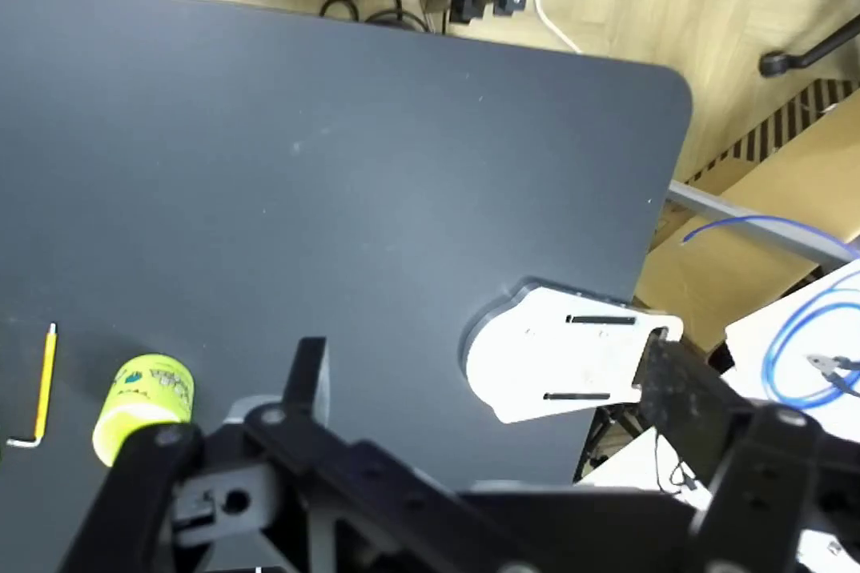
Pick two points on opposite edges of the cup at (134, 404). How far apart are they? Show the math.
Real size ≈ 11.3 cm
Opposite edges: (95, 427), (189, 373)
Size in pixels = √((189 − 95)² + (427 − 373)²) = 108 px
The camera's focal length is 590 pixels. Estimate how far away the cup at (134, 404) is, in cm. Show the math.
Distance = focal length × real size ÷ size in pixels = 590 × 11.3 ÷ 108 = 61.7 cm
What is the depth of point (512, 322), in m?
0.693
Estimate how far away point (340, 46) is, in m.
0.549
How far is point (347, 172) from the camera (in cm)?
59.9
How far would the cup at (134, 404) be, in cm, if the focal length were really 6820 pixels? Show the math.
Distance = focal length × real size ÷ size in pixels = 6820 × 11.3 ÷ 108 = 713.6 cm
